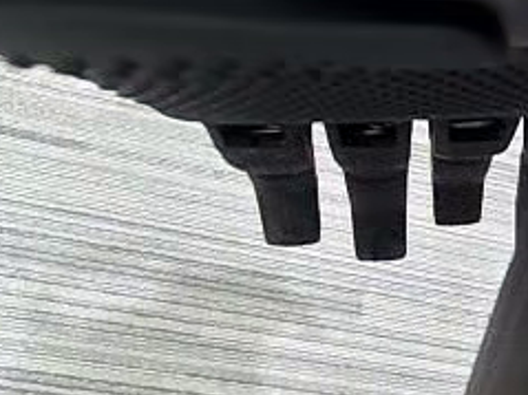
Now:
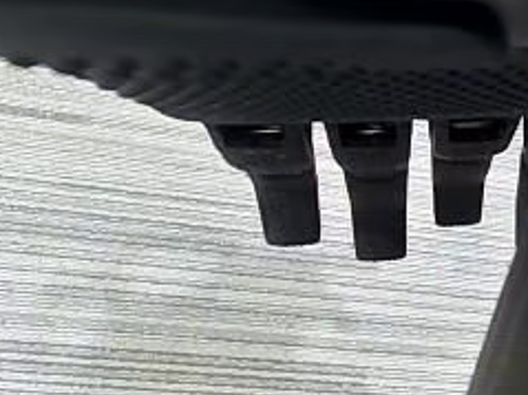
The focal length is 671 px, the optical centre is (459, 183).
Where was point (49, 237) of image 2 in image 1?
[37, 261]
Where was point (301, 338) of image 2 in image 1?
[280, 379]
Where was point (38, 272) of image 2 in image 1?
[22, 296]
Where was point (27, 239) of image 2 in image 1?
[14, 262]
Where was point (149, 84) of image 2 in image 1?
on the gripper
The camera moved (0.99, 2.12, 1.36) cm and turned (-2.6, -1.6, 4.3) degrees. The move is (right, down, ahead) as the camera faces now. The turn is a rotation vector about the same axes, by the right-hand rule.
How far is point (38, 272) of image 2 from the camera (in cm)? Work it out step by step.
In image 1: (22, 296)
Lens distortion: small
With the camera's turn undone = (22, 296) rotated by (2.6, 1.6, -4.3) degrees = (60, 294)
Disparity in x = 60 - 38 = 22 px
Pixels from centre = 60 - 459 = -399 px
Depth = (focal length × move right - pixels from centre × move ahead) / disparity = (671 × 0.99 - (-399) × 1.36) / 22 = (664.29 - (-542.64)) / 22 = 1206.93 / 22 = 54.9 cm
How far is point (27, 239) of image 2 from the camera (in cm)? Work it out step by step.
In image 1: (14, 262)
Lens distortion: small
With the camera's turn undone = (14, 262) rotated by (2.6, 1.6, -4.3) degrees = (49, 262)
Disparity in y = 262 - 239 = 23 px
Pixels from centre = 262 - 183 = 79 px
Depth = (focal length × move down - pixels from centre × move ahead) / disparity = (671 × 2.12 - 79 × 1.36) / 23 = (1422.52 - 107.44) / 23 = 1315.08 / 23 = 57.2 cm
